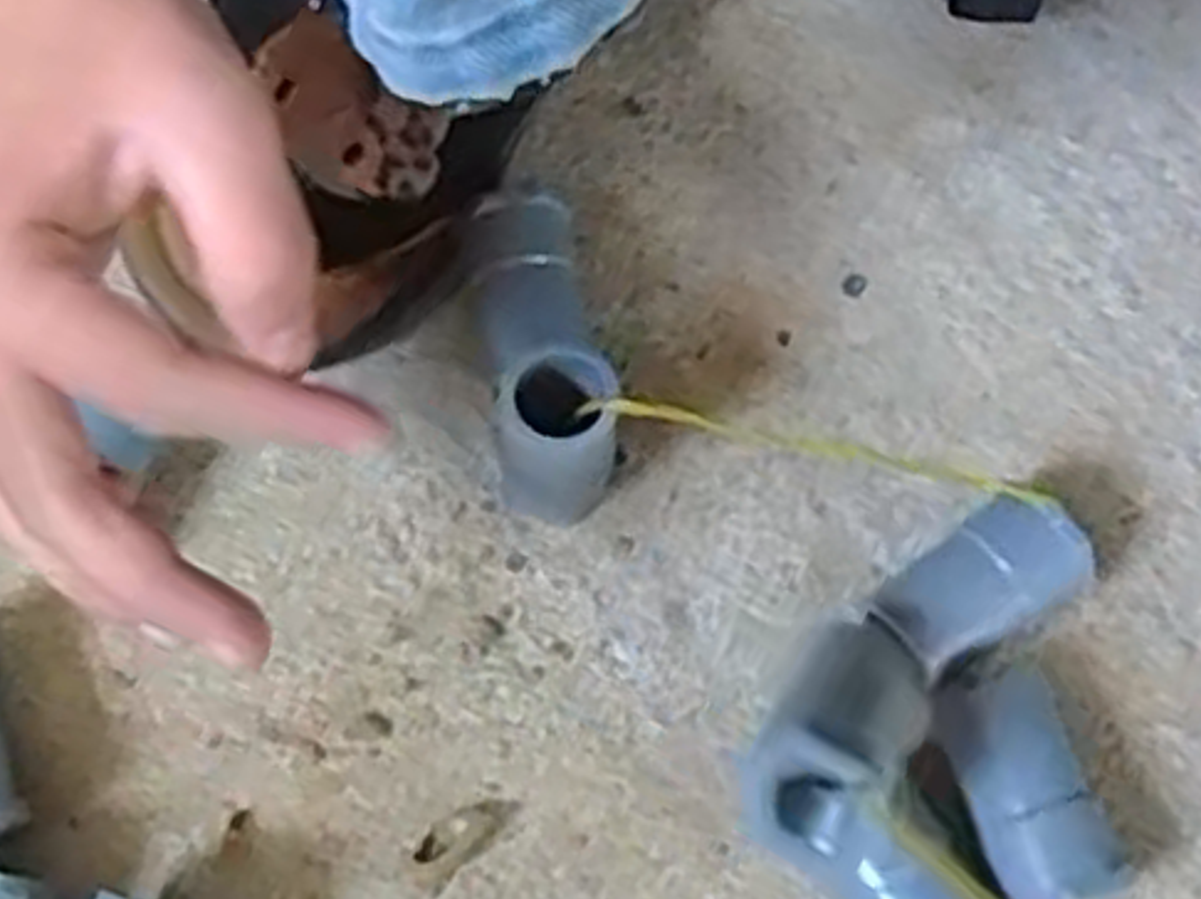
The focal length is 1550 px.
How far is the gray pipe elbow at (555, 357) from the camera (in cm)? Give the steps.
Edges: (516, 186), (570, 525)
Actual size ≈ 8.8 cm
Size in the image = √((570 − 516)² + (525 − 186)²) = 343 px
Depth = focal length × actual size ÷ size in the image = 1550 × 8.8 ÷ 343 = 39.8 cm
